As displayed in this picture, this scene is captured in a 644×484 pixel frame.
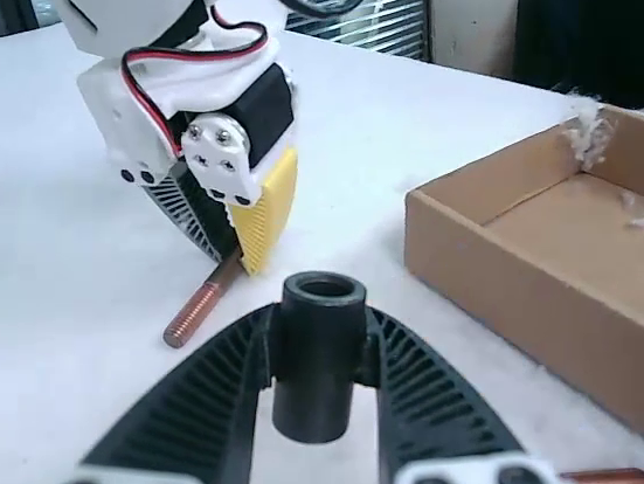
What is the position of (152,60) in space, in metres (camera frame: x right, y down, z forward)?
(-0.057, -0.061, 0.180)

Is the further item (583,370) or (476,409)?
(583,370)

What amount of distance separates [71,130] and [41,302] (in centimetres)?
19.7

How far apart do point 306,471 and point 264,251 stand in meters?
0.094

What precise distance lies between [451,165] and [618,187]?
3.77 inches

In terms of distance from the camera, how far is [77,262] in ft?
0.876

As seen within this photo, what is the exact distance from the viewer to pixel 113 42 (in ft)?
0.596

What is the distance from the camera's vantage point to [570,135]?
26.0 cm

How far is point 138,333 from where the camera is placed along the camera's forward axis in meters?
0.225

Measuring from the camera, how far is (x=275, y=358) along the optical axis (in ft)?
0.400

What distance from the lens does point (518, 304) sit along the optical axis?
19.2cm

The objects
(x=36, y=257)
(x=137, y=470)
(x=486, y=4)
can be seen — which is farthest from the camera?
(x=486, y=4)

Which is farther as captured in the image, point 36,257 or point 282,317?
point 36,257

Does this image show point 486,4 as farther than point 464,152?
Yes

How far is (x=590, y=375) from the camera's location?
176mm

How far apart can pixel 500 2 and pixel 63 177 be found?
953 millimetres

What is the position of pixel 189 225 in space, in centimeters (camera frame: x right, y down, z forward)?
(-5.9, -0.8, 24.0)

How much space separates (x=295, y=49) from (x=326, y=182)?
0.280 m

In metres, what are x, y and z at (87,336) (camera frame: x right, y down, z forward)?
(-0.097, 0.039, 0.225)

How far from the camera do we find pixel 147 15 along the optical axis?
16.9 centimetres

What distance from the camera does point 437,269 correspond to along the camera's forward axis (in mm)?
227

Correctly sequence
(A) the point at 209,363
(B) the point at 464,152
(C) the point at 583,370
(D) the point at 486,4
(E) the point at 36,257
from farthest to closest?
(D) the point at 486,4, (B) the point at 464,152, (E) the point at 36,257, (C) the point at 583,370, (A) the point at 209,363

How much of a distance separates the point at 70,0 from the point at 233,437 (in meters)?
0.155
